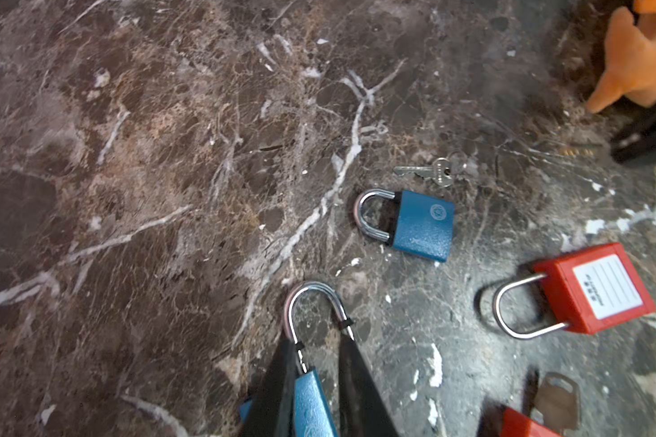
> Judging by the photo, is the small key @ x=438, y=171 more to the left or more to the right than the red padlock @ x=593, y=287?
left
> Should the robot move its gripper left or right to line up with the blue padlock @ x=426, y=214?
right
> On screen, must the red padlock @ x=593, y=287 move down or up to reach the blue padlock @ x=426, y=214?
up
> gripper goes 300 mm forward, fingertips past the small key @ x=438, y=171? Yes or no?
yes
